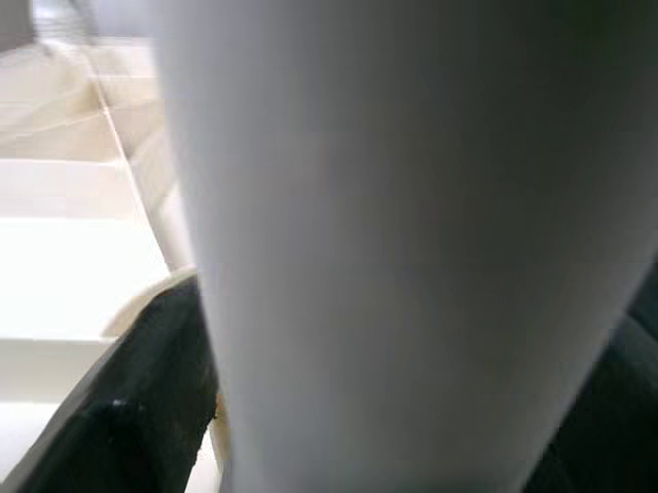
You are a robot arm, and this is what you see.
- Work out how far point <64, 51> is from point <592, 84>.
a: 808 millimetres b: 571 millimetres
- b
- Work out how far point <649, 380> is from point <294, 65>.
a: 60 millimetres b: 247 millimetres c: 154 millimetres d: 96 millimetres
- a
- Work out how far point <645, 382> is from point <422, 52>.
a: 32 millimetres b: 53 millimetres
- b
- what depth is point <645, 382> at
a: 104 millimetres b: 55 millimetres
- b
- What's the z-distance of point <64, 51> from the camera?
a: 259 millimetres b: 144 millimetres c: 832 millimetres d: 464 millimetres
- d
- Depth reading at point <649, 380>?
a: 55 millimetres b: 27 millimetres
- a
